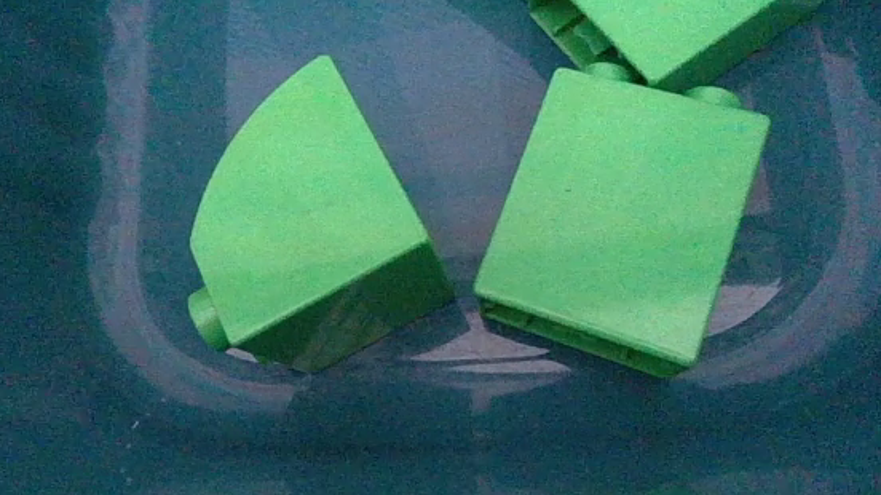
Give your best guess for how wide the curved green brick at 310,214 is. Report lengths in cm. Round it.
3 centimetres, roughly.
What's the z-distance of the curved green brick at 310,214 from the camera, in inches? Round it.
About 3 inches.
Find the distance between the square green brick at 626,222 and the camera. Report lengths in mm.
It's roughly 88 millimetres from the lens.
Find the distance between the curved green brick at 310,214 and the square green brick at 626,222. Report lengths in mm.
approx 44 millimetres
